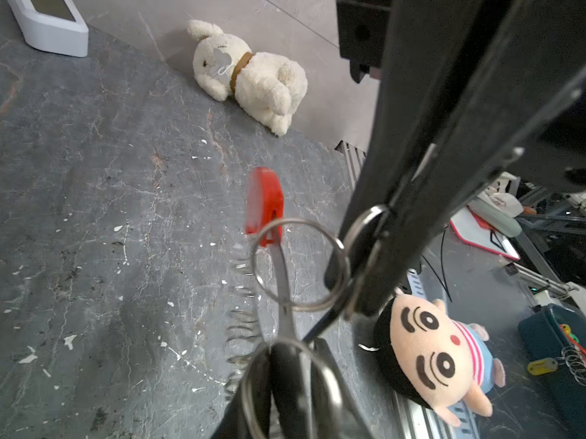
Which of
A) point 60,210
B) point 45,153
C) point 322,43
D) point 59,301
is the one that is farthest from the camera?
point 322,43

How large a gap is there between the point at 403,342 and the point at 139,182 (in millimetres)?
376

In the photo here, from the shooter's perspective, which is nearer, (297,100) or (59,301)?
(59,301)

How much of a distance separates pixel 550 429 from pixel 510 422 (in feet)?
0.34

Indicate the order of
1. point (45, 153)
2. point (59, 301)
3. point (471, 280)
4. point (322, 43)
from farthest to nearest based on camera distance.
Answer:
point (471, 280)
point (322, 43)
point (45, 153)
point (59, 301)

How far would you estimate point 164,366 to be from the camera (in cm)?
23.7

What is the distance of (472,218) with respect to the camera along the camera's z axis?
813mm

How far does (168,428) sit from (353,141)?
27.12 inches

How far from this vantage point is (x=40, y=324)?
0.696 ft

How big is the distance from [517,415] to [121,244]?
621mm

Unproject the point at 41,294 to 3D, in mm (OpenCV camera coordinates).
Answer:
(-220, 61, 223)

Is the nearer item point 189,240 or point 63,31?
point 189,240

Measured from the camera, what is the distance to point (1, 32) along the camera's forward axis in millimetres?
361

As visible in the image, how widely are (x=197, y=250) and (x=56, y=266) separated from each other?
0.13m

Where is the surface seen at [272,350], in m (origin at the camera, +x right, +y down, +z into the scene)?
(-0.007, 0.041, 0.086)

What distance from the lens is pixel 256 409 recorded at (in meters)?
0.07

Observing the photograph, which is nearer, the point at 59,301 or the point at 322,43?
the point at 59,301

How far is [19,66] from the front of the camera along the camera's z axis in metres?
0.34

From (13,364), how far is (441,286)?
2.006 ft

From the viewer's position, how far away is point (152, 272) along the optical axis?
27.7 centimetres

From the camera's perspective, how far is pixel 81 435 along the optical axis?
0.624ft

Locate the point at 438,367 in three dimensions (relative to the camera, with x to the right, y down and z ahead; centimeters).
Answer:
(15.8, 15.0, 28.3)

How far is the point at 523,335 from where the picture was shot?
1.788ft
